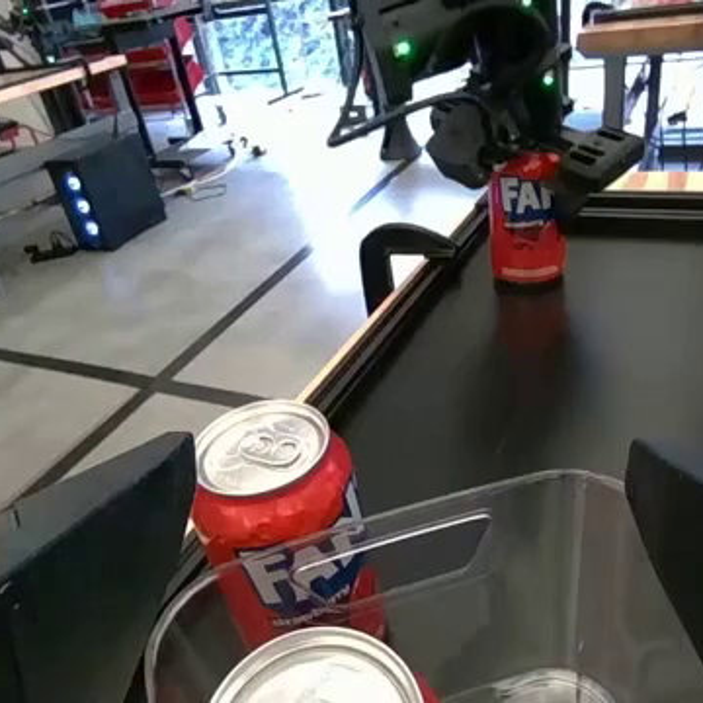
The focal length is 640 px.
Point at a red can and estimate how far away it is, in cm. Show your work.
Position in the image: (526, 217)
Edge pixels: (490, 220), (558, 217)
Size in the image = sqrt((558 - 490)^2 + (220 - 217)^2) = 68 px
Physical size: about 5.7 cm
Distance from the camera = focal length * physical size / size in the image = 640 * 5.7 / 68 = 53.6 cm
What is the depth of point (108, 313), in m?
2.53
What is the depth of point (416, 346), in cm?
51.4
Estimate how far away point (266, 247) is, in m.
2.84
